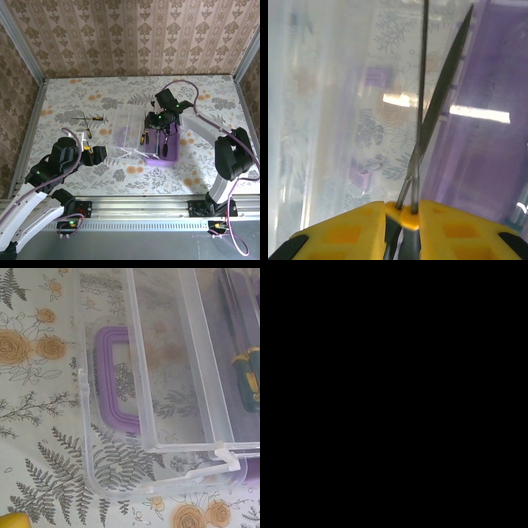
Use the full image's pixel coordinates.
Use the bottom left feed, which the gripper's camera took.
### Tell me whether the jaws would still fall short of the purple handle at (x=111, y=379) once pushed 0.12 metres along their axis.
yes

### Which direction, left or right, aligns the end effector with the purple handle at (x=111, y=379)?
left

